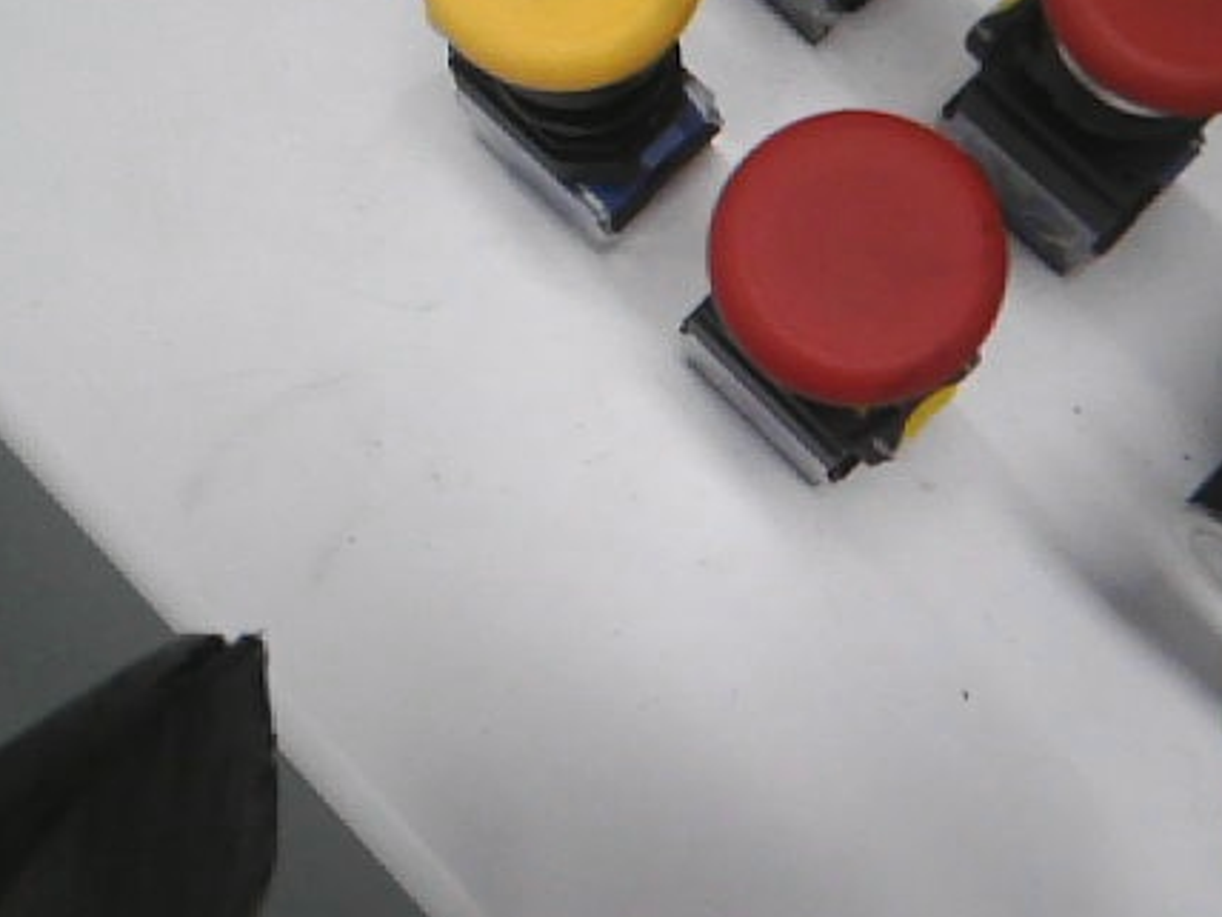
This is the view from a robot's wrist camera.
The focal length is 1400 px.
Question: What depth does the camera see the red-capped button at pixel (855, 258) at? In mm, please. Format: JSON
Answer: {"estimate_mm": 175}

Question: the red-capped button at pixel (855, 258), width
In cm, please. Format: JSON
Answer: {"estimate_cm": 3.7}

